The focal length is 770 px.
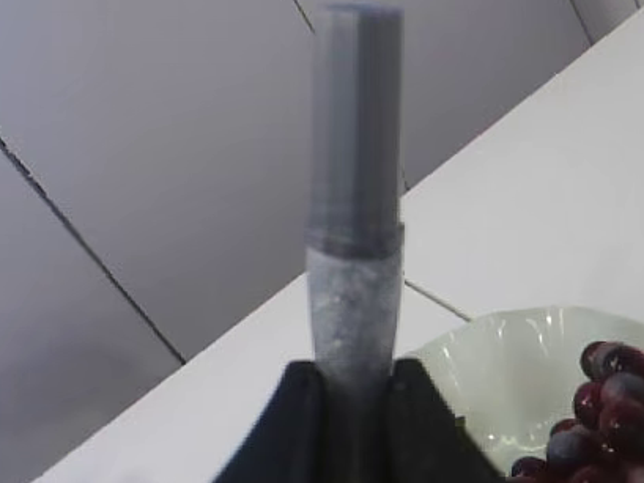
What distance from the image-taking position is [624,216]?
54.1cm

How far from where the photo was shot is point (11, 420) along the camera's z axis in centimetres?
106.6

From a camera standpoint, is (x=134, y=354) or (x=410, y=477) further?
(x=134, y=354)

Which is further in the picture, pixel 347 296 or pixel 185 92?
pixel 185 92

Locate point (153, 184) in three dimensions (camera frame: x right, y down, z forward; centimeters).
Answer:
(-23.0, -7.8, 106.7)

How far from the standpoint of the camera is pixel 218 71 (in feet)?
3.506

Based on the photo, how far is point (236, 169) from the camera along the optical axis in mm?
1106

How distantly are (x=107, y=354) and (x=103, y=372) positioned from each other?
2.5 cm

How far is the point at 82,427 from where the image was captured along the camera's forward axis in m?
1.103

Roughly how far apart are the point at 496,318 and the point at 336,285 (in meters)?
0.335

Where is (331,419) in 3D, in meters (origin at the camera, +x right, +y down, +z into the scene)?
(0.001, 0.026, 0.115)

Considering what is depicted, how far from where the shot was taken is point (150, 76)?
103.8 cm

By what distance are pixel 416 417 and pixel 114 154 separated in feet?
3.271

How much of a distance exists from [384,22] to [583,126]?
0.634 meters

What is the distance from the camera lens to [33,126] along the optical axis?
0.999 m

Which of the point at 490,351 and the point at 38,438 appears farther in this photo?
the point at 38,438

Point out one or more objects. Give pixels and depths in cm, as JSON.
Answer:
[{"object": "grapes", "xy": [630, 441], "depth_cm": 26.2}, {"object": "tube", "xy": [355, 221], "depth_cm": 10.6}]

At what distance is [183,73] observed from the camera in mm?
1052
